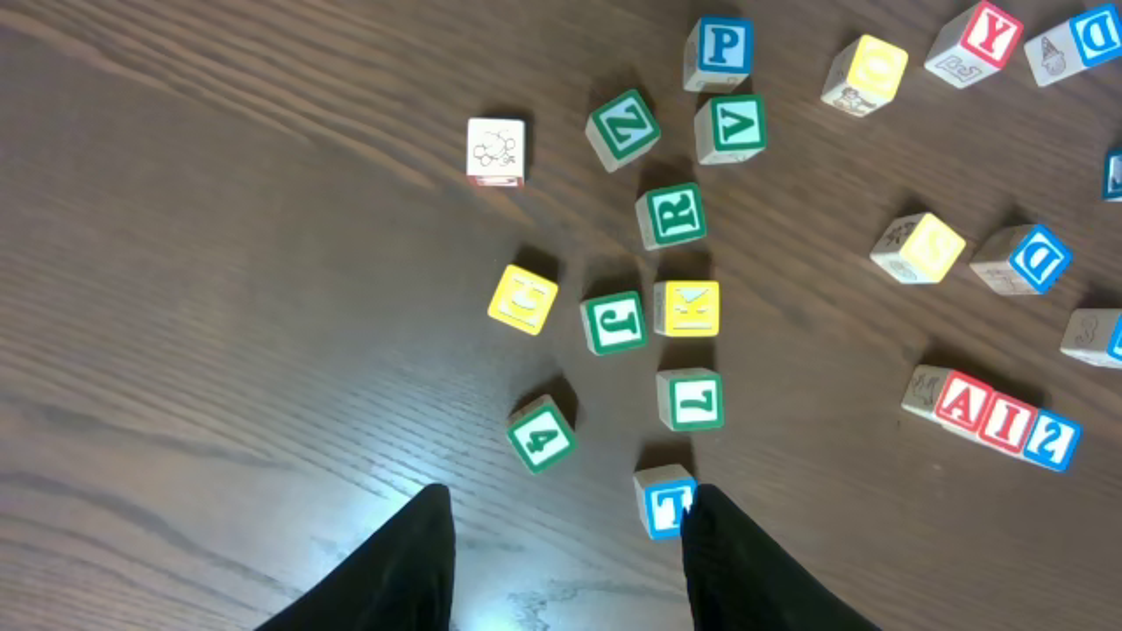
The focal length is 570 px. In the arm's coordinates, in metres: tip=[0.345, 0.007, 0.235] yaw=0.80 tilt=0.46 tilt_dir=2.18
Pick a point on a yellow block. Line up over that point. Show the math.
Yellow block: at (519, 304)
Going straight down, the gripper lands at: (525, 371)
Error right in the image ~ -0.004 m
Error up in the image ~ 0.040 m
Image right, in the arm's axes = (cos(yaw), sin(yaw)) = (cos(0.80), sin(0.80)) = (0.697, 0.717)
Image up, in the arm's axes = (-sin(yaw), cos(yaw)) = (-0.717, 0.697)
Move = error right * image right + error up * image up = -0.004 * (0.697, 0.717) + 0.040 * (-0.717, 0.697) = (-0.031, 0.025) m
New position = tip + move = (0.345, 0.007) + (-0.031, 0.025) = (0.314, 0.032) m
Length of the move = sqrt((-0.031)**2 + 0.025**2) = 0.040 m
Lined up already (within 0.02 m)? 0.040 >= 0.02, so no
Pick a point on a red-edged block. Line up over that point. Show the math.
Red-edged block: at (1010, 414)
Going straight down, the gripper lands at: (525, 371)
Error right in the image ~ 0.280 m
Error up in the image ~ -0.022 m
Image right, in the arm's axes = (cos(yaw), sin(yaw)) = (cos(0.80), sin(0.80)) = (0.697, 0.717)
Image up, in the arm's axes = (-sin(yaw), cos(yaw)) = (-0.717, 0.697)
Move = error right * image right + error up * image up = 0.280 * (0.697, 0.717) + (-0.022) * (-0.717, 0.697) = (0.211, 0.185) m
New position = tip + move = (0.345, 0.007) + (0.211, 0.185) = (0.556, 0.192) m
Length of the move = sqrt(0.211**2 + 0.185**2) = 0.281 m
Lined up already (within 0.02 m)? 0.281 >= 0.02, so no
